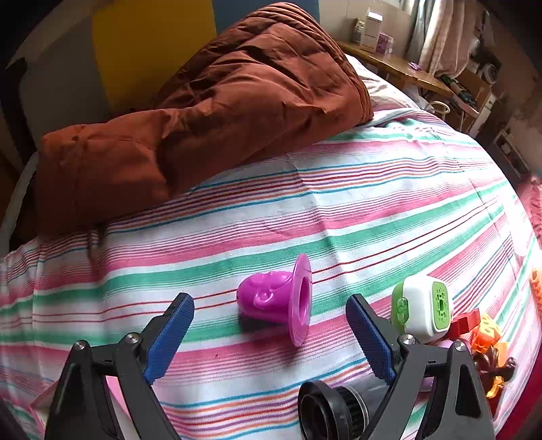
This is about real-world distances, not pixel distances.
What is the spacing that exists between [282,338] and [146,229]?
0.146m

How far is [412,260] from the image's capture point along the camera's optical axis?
164mm

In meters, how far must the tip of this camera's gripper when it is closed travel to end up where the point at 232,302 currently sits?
0.032

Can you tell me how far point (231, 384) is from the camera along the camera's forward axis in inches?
4.53

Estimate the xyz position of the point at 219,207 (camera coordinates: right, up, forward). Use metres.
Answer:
(-0.044, 0.026, 0.180)

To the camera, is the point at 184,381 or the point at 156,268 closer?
the point at 184,381

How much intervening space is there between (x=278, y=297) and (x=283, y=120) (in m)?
0.155

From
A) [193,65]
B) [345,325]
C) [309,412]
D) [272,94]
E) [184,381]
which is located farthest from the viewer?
[193,65]

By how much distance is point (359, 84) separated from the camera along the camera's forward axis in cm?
22.1

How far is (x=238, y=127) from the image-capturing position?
161 mm

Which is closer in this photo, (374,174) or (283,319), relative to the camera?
(283,319)

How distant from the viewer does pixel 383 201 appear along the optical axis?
19.2 cm

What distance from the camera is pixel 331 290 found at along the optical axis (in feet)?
0.492

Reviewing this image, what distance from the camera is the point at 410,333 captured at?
3.99 inches

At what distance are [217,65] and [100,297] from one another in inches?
12.44

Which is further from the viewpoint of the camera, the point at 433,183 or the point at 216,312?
the point at 433,183

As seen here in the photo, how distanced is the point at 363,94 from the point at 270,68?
5.50 inches

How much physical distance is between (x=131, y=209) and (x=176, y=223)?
1.90 inches

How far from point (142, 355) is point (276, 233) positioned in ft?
0.435

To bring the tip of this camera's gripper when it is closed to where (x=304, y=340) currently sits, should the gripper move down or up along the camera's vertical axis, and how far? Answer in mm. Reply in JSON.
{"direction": "down", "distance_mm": 38}

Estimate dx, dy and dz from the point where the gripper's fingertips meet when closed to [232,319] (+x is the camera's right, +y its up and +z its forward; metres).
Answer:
(-0.026, -0.024, 0.007)

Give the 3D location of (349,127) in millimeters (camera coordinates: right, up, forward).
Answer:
(106, 143, 233)

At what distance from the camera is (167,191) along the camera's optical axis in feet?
0.538

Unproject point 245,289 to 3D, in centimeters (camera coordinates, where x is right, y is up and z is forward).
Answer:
(-1.5, -3.3, 12.4)

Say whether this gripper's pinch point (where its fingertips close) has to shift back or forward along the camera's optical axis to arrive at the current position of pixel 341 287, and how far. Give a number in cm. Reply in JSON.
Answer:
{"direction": "forward", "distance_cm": 2.0}

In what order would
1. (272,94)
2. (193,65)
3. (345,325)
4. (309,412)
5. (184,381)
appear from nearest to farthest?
(309,412) → (184,381) → (345,325) → (272,94) → (193,65)

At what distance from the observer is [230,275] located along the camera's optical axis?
0.153 meters
